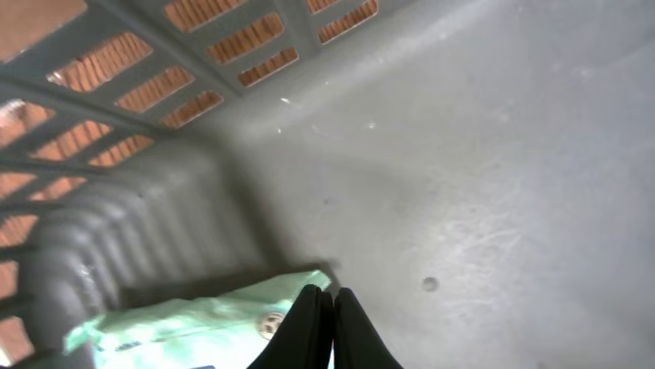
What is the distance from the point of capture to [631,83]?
0.451 feet

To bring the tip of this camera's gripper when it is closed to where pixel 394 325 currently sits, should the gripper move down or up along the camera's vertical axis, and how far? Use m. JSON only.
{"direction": "down", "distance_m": 0.031}

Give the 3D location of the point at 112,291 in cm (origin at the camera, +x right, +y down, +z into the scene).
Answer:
(-11.0, 5.4, 16.7)

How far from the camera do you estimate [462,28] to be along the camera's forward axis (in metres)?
0.144

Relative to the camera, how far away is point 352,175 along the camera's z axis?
15.3 cm

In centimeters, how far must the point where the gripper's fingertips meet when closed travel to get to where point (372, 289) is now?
6.5

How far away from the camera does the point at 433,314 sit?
15.2 cm

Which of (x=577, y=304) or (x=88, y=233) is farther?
(x=88, y=233)

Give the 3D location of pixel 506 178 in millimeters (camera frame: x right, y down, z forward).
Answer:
(78, -3, 146)

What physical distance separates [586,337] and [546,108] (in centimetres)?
10.2

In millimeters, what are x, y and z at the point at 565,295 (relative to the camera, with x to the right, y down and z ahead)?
(104, 49, 145)

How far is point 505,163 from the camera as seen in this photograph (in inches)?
5.74

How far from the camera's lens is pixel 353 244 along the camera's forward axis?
0.508ft

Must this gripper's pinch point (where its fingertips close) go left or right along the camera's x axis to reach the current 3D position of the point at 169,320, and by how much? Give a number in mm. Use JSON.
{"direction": "left", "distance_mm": 64}

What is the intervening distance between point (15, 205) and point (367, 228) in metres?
0.159

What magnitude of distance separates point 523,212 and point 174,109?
16.0cm

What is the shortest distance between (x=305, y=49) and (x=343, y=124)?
3.6 centimetres

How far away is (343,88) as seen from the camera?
0.151 meters

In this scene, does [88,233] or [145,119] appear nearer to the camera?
[145,119]

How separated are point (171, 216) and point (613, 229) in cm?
20.1

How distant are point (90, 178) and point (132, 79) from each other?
2.73 inches

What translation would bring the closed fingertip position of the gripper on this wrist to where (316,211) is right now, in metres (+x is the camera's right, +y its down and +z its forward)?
(-0.005, -0.021, 0.061)

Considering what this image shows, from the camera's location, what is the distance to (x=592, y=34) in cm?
13.8

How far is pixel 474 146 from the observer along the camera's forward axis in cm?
14.7
